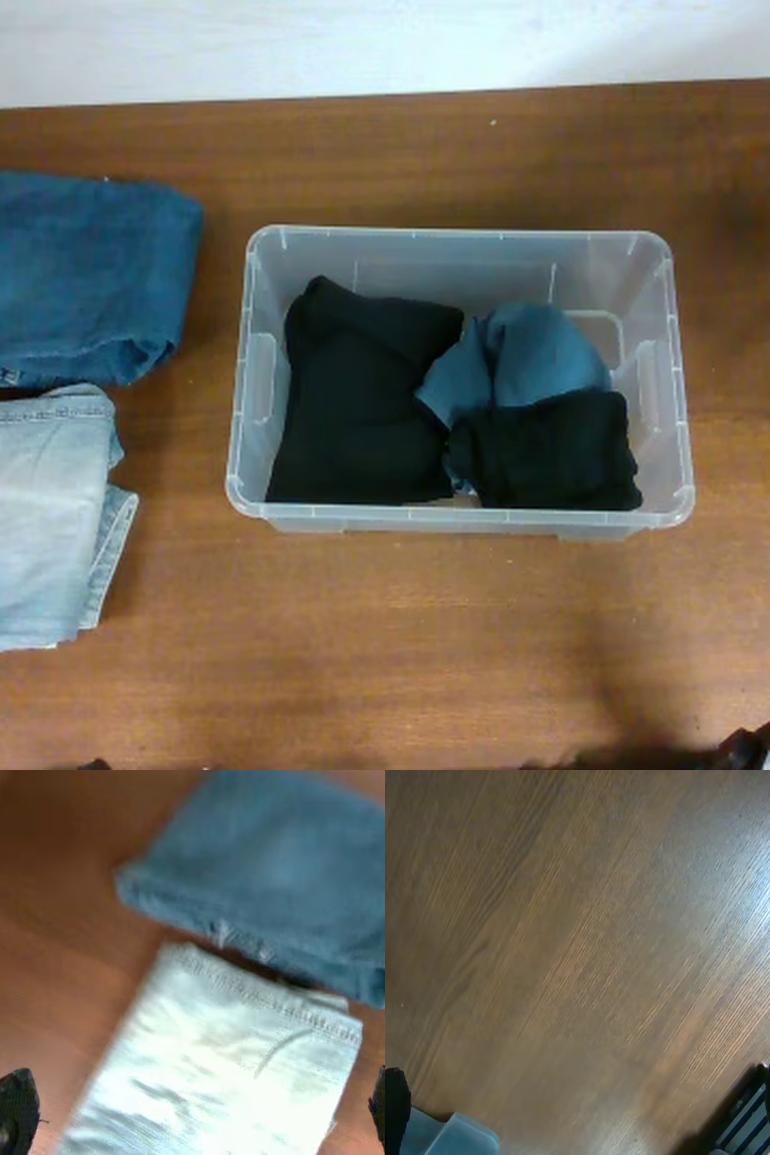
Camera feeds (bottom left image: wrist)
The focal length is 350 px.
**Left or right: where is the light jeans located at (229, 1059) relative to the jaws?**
Relative to the gripper, the light jeans located at (229, 1059) is on the right.

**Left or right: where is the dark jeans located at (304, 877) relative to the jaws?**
Relative to the gripper, the dark jeans located at (304, 877) is on the right.

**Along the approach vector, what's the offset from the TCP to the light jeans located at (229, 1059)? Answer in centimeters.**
Projected onto the approach axis, the distance from the fingertips to the light jeans located at (229, 1059) comes to 17 centimeters.

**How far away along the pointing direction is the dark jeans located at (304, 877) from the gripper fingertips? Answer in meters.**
Depth-wise, along the approach, the dark jeans located at (304, 877) lies in front of the fingers by 0.29 meters.

